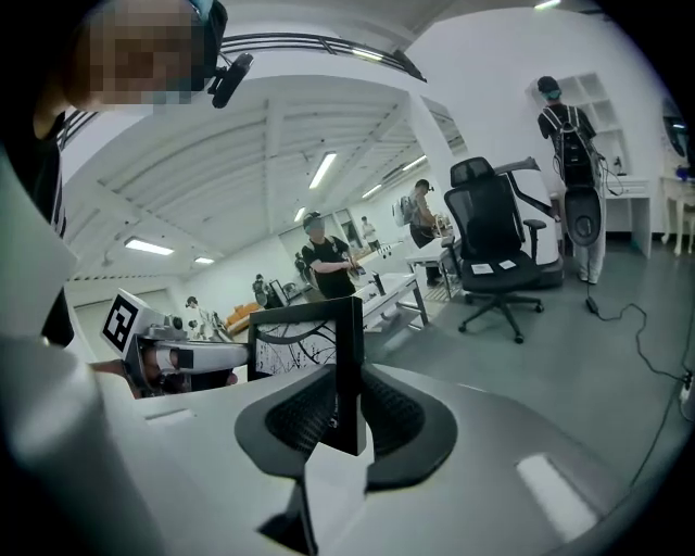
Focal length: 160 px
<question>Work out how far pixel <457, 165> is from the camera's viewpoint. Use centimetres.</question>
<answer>Around 98.0 centimetres</answer>
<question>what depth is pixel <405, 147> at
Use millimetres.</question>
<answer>Around 3490 millimetres</answer>
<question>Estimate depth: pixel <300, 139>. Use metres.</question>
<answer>Around 1.931 metres</answer>
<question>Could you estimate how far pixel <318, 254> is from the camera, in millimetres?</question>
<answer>Around 1640 millimetres</answer>
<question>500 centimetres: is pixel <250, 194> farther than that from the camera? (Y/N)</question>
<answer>N</answer>
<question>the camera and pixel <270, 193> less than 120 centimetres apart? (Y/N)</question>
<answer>N</answer>
